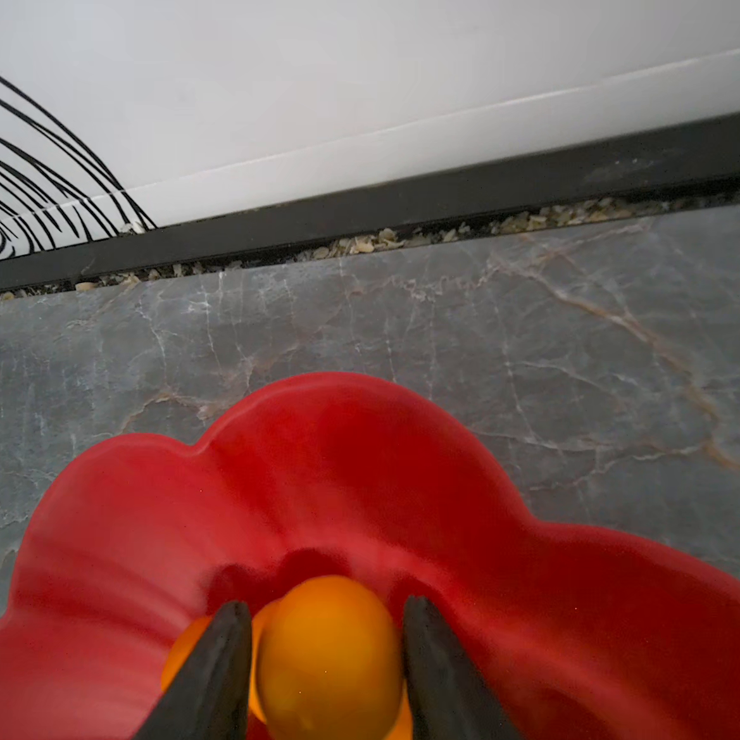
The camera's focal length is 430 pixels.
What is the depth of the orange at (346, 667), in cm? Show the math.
Real size ~ 2.8 cm
Edge pixels: (257, 667), (402, 667)
Apparent size = 402 - 257 = 145 px
Depth = focal length * real size / apparent size = 430 * 2.8 / 145 = 8.3 cm
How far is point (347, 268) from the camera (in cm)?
17.0
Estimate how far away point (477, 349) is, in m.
0.14
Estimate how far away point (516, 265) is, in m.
0.14
